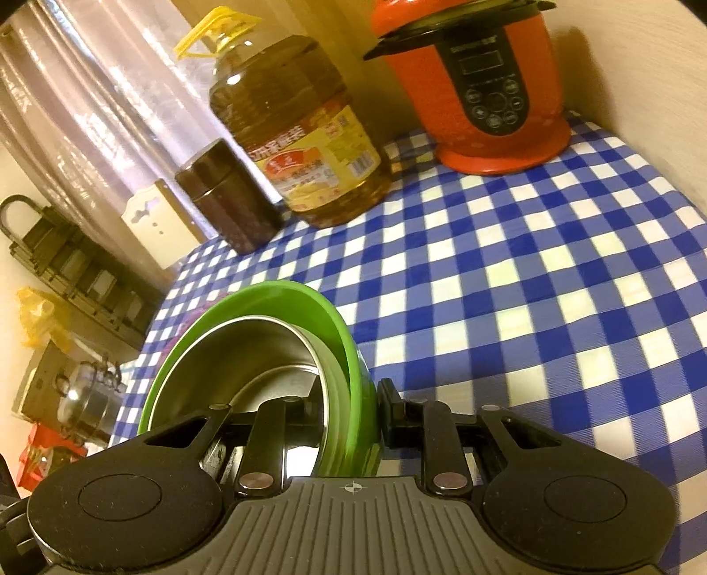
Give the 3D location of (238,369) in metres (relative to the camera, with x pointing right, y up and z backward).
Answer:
(-0.059, -0.033, -0.164)

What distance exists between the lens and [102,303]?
5.733ft

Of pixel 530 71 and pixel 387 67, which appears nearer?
pixel 530 71

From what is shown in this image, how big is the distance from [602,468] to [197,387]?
17.3 centimetres

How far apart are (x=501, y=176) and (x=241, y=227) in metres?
0.412

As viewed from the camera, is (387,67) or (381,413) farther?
(387,67)

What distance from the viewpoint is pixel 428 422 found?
83 mm

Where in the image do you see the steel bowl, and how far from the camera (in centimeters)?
[248,354], 16.1 centimeters

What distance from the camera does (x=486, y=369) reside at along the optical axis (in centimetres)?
22.9

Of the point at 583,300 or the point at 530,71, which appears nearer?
the point at 583,300

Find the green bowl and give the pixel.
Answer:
(340,327)

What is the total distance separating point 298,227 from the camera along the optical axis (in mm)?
535

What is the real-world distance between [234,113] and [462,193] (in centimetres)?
30.0

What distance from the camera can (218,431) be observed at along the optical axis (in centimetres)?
7.6

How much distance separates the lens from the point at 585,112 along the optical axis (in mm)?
345

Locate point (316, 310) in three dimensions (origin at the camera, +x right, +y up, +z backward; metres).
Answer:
(-0.015, -0.002, -0.142)

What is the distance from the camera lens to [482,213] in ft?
1.098

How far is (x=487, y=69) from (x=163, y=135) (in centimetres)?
155.5

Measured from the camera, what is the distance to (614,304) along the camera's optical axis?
0.197 metres
